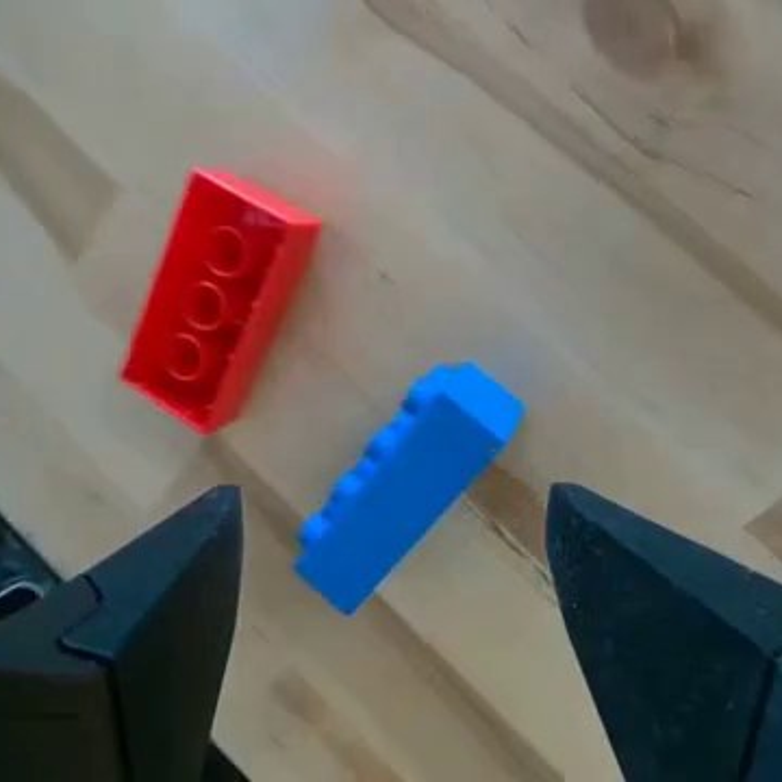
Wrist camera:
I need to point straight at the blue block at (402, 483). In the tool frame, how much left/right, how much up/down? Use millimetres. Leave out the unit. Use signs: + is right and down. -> [5, 21]
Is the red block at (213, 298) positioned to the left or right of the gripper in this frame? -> left
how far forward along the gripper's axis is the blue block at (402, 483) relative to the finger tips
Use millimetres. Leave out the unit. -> 50
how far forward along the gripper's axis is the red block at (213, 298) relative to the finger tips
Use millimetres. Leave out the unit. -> 86
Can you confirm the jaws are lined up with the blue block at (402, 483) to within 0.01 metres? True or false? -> False
